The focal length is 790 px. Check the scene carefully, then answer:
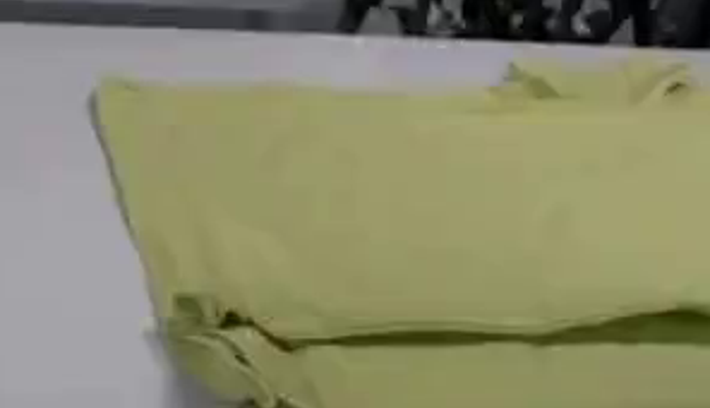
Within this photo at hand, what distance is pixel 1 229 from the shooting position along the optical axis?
318 millimetres

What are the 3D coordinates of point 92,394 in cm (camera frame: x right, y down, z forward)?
(-8.5, 6.2, 24.4)

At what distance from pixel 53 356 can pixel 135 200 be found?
110 millimetres

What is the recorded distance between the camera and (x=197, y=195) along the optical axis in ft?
1.204

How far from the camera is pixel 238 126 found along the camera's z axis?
441mm

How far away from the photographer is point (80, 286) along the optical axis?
0.294 meters

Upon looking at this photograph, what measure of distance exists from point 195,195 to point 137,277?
0.069 m

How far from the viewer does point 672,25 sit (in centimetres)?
155.8

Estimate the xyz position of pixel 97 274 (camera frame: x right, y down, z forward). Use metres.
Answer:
(-0.103, 0.028, 0.304)

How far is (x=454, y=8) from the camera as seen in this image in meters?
1.246

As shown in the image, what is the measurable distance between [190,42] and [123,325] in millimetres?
347

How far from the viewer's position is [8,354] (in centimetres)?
25.2

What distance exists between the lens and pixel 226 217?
0.354 meters

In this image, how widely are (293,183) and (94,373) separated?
0.538ft

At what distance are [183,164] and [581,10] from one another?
1.206 m

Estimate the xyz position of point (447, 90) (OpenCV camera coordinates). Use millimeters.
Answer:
(59, -76, 552)

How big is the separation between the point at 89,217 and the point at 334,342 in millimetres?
127

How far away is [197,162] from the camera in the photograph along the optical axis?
397mm
